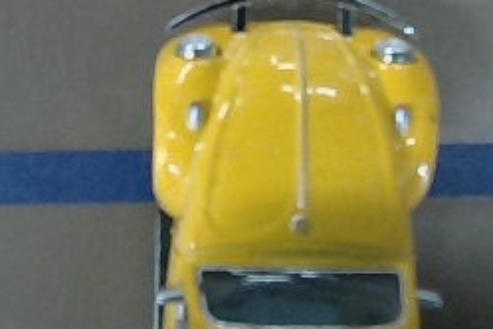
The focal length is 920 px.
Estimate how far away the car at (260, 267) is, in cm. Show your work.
Physical size: about 3.9 cm
Edges: (164, 265), (416, 271)
Size in the image = sqrt((416 - 164)^2 + (271 - 265)^2) = 252 px
Distance = focal length * physical size / size in the image = 920 * 3.9 / 252 = 14.2 cm
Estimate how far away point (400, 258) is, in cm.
14.1
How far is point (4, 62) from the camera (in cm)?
17.2
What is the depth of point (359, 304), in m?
0.14
